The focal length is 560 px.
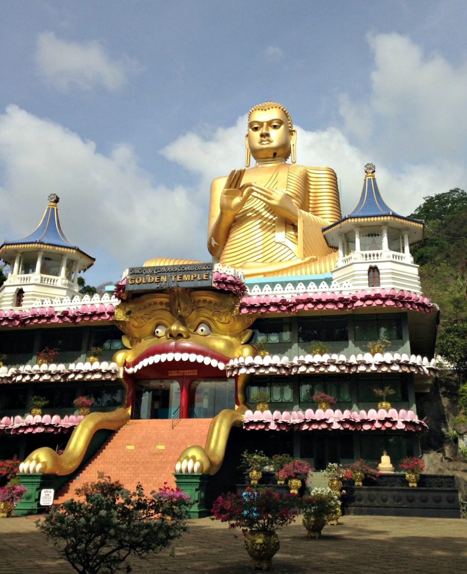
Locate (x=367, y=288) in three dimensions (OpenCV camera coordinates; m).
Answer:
(5.76, 0.06, 24.31)

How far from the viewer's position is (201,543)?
1267 cm

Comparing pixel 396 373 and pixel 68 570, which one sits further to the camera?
pixel 396 373

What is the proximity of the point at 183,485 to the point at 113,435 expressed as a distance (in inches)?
268

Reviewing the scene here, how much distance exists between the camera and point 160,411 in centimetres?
2697

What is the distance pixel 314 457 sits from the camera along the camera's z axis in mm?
24141

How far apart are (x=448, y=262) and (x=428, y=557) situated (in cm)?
5435

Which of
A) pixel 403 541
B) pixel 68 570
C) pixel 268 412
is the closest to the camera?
pixel 68 570

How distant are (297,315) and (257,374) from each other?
3389 mm

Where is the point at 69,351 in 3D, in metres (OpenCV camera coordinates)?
(-8.29, 3.25, 28.53)

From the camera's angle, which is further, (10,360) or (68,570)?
(10,360)

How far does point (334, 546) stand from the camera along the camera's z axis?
12086mm

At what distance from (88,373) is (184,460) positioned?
8.69 meters

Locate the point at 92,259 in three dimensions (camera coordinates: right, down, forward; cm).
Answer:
(-820, -158, 3281)

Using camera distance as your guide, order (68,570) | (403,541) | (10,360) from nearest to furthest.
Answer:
(68,570), (403,541), (10,360)

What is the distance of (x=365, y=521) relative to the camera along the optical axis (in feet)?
57.4

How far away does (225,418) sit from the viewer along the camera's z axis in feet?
73.2

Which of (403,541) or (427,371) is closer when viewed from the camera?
(403,541)

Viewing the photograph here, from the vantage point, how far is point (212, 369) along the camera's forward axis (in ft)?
85.7

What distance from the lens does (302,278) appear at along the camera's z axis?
28.4 m

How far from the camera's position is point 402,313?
24922 millimetres

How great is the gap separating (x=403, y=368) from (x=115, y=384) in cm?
1355

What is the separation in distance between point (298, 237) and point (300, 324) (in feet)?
22.4
